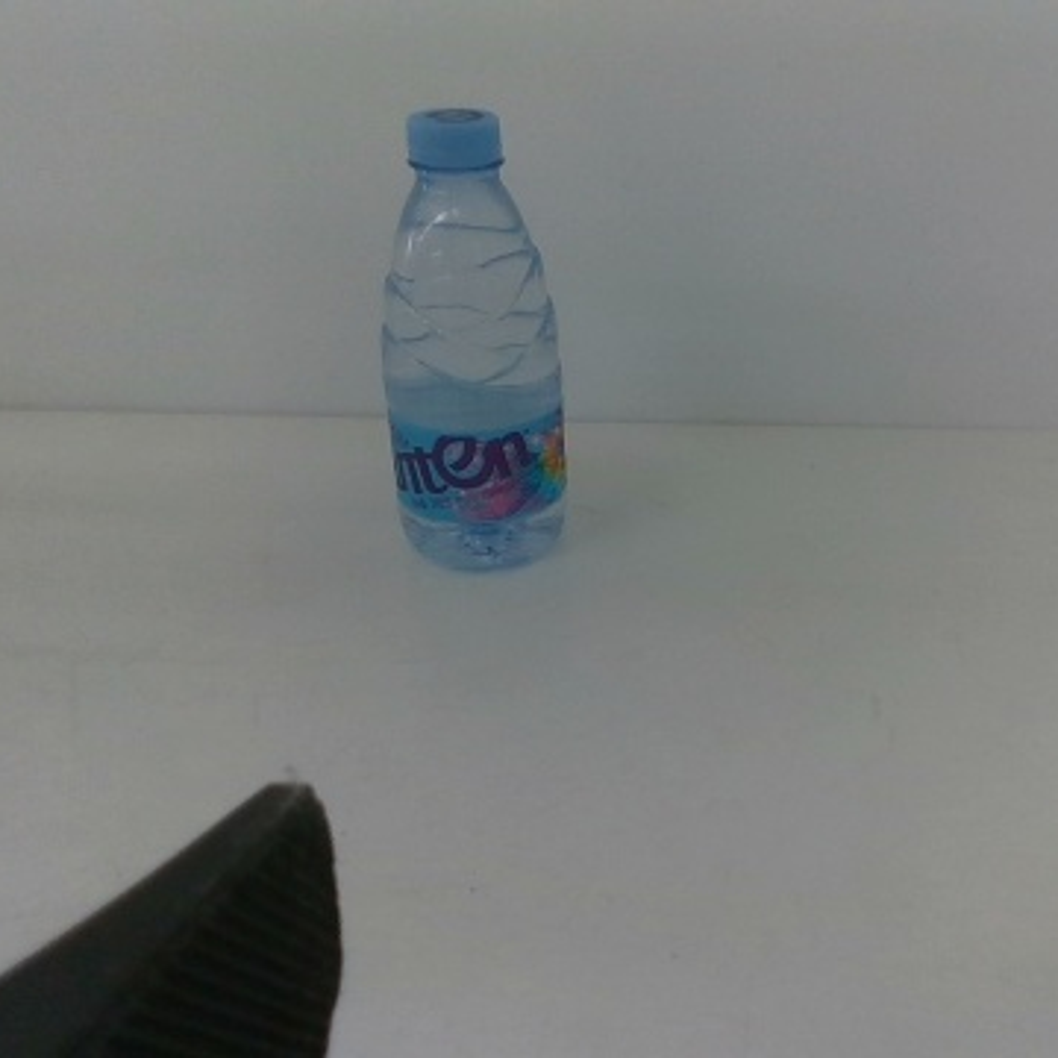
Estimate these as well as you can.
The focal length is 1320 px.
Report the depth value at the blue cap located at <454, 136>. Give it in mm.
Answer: 460
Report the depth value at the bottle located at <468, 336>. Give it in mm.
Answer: 477
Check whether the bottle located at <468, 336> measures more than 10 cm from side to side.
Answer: No.
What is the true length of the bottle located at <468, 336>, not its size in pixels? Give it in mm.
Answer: 169
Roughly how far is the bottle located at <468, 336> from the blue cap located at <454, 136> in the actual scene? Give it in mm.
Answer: 69
